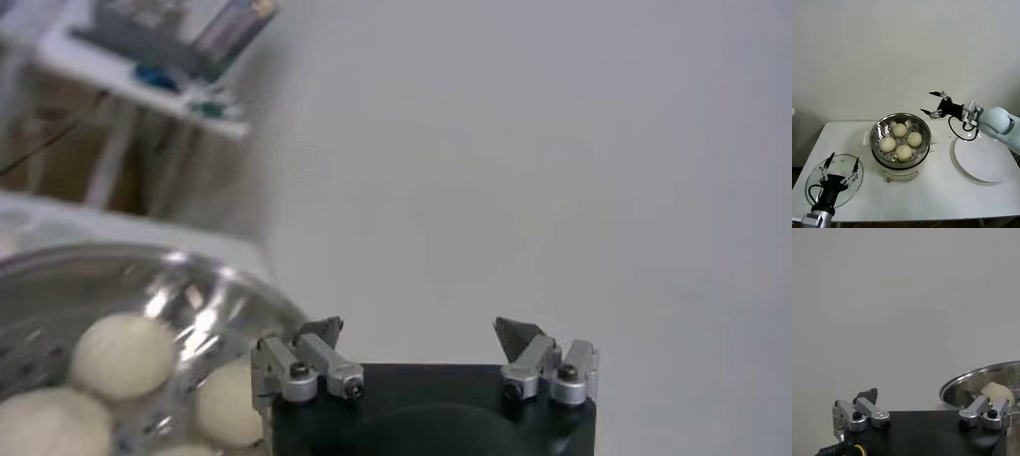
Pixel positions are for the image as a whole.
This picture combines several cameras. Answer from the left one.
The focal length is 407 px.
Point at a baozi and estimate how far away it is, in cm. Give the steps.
Pixel: (122, 357)
Opposite edges: (78, 342), (170, 373)
Apparent size = sqrt((170 - 78)^2 + (373 - 342)^2) = 97 px
Real size: about 8.0 cm
Depth = focal length * real size / apparent size = 407 * 8.0 / 97 = 33.6 cm
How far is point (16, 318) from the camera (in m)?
0.34
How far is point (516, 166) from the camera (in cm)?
49.1
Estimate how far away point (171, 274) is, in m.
0.42
